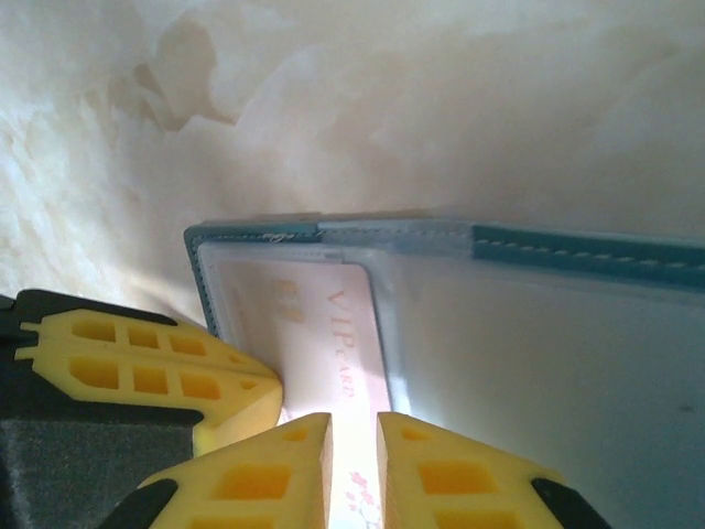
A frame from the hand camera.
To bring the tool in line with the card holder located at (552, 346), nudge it right.
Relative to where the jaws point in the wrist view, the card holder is two centimetres up.
